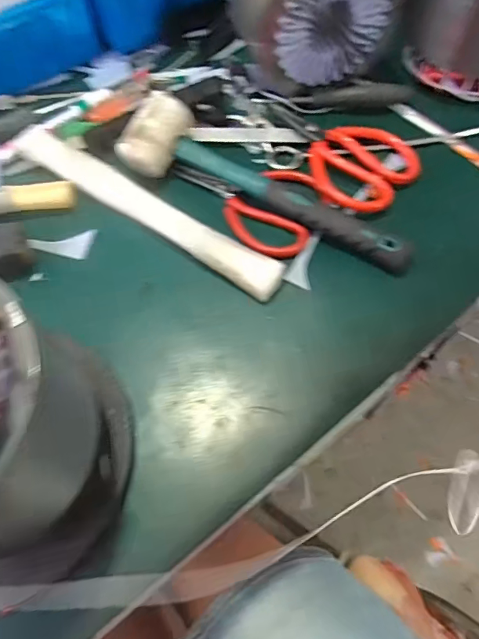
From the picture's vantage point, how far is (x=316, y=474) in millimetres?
1004

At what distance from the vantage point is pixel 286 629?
41.2cm

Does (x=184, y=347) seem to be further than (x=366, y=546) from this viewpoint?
No

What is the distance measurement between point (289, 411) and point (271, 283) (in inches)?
4.26

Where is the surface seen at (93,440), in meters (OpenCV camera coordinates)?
(-0.103, 0.085, 0.321)

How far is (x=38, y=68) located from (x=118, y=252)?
282mm

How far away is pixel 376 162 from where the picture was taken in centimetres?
43.8

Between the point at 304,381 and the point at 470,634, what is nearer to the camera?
the point at 304,381

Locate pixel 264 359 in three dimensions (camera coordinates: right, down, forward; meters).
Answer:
(0.021, 0.034, 0.387)

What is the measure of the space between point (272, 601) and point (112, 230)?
38.4 centimetres

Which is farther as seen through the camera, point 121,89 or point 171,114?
point 121,89

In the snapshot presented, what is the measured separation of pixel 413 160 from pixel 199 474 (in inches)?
13.69

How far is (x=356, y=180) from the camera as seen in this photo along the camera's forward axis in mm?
440

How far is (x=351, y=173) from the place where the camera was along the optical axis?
17.35 inches

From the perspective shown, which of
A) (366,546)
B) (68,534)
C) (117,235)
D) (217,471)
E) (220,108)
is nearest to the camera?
(68,534)

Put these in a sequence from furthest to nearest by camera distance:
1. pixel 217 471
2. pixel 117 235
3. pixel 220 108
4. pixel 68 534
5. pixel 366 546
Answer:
1. pixel 366 546
2. pixel 220 108
3. pixel 117 235
4. pixel 217 471
5. pixel 68 534

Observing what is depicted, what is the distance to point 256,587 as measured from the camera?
0.448 m

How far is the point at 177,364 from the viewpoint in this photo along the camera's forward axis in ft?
1.233

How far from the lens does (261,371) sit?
384 millimetres

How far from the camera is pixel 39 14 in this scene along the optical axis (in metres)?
0.483

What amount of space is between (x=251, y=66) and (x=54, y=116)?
0.218m

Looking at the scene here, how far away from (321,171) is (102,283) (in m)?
0.232

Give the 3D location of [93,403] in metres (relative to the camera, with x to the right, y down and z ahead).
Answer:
(-0.107, 0.062, 0.334)
